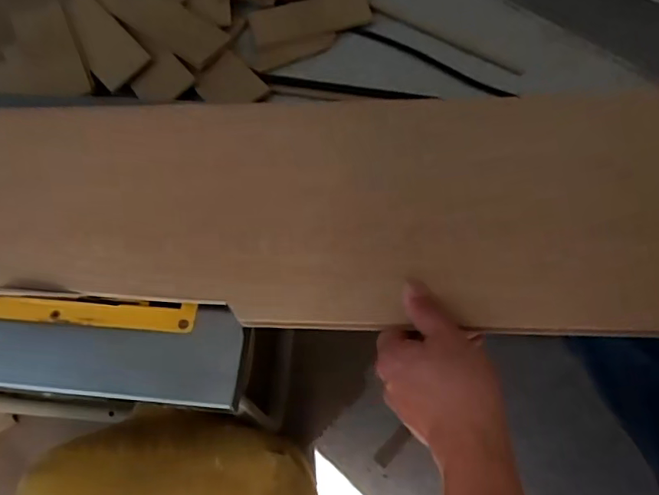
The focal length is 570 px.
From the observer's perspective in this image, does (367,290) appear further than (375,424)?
No

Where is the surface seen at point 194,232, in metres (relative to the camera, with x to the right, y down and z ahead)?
(-0.119, -0.013, 0.500)

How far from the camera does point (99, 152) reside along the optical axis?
52.2 centimetres

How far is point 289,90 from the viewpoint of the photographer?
0.94 m

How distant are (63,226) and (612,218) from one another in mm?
459

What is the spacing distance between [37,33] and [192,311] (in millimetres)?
770

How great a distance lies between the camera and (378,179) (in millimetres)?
485

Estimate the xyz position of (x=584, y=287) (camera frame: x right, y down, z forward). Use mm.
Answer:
(191, 30, 423)

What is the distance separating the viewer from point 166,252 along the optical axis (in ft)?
1.60

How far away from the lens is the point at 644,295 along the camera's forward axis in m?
0.42

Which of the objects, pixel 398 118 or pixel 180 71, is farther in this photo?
pixel 180 71

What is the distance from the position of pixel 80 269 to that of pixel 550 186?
39.7 cm

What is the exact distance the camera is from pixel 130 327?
1.558ft

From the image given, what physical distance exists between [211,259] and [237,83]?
53.1 centimetres

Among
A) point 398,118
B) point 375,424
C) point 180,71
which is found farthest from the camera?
point 180,71

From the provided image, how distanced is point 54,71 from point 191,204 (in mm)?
625

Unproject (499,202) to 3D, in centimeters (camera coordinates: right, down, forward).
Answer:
(13.9, -3.7, 46.5)

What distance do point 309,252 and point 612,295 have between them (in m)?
0.23

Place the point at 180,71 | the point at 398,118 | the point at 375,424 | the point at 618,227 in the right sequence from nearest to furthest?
1. the point at 618,227
2. the point at 398,118
3. the point at 375,424
4. the point at 180,71

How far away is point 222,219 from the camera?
0.50 metres

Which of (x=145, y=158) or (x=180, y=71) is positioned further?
(x=180, y=71)

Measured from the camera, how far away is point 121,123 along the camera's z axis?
1.733ft

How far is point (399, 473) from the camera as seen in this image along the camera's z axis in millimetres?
680
